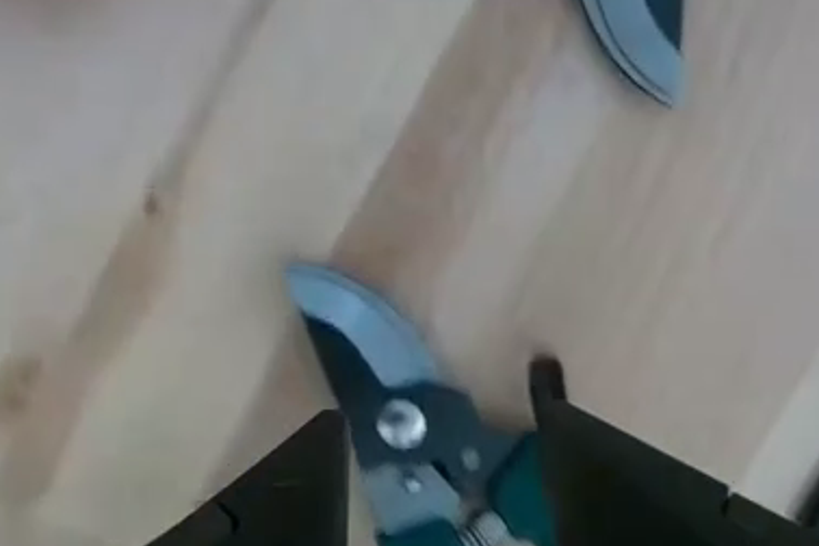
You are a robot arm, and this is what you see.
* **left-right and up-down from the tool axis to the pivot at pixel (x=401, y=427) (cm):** left: 0.3, down: 3.6
